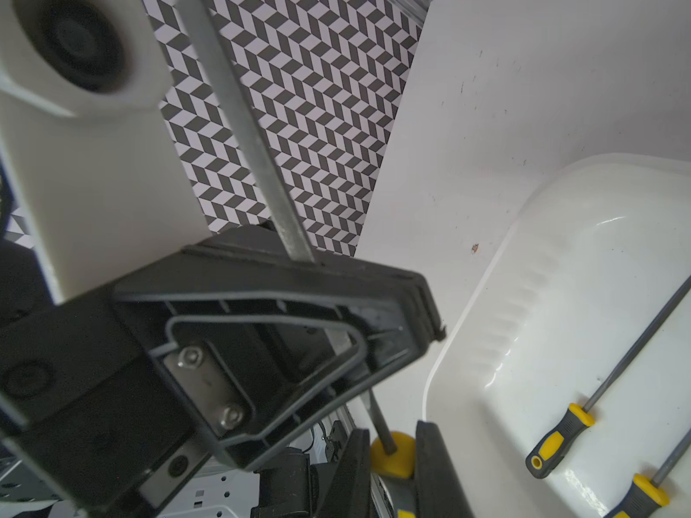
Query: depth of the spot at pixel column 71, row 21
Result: Approx. 7.5 centimetres
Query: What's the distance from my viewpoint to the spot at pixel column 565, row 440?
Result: Approx. 18.9 centimetres
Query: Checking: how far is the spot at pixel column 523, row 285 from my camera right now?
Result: Approx. 23.6 centimetres
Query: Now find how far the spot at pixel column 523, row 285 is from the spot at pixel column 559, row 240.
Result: Approx. 4.3 centimetres
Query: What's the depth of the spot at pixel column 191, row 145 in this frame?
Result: Approx. 51.8 centimetres
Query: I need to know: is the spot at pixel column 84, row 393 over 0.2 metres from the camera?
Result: No
